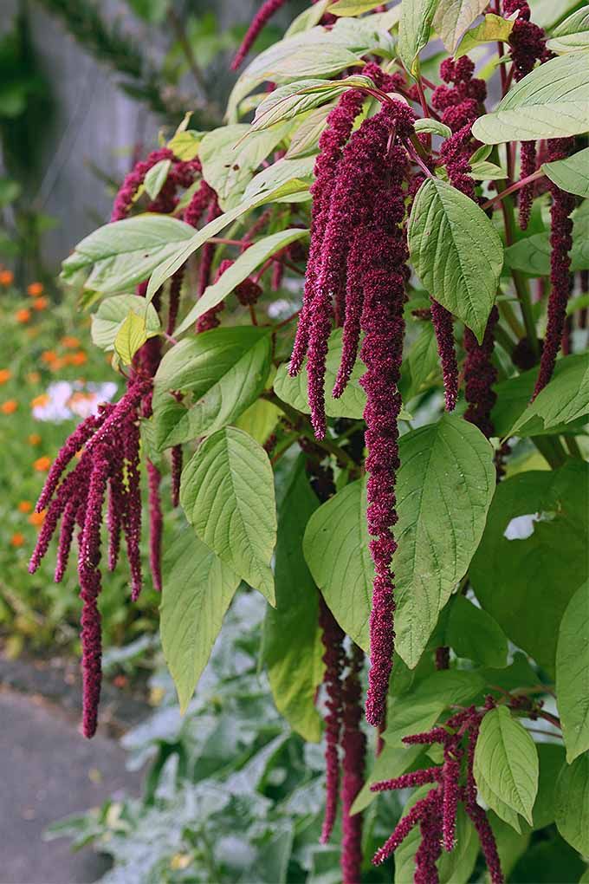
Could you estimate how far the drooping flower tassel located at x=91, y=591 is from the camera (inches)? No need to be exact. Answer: Around 37 inches.
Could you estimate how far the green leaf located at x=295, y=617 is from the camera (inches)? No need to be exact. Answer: Around 44 inches.
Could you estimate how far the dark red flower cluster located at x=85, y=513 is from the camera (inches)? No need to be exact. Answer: Around 37 inches.
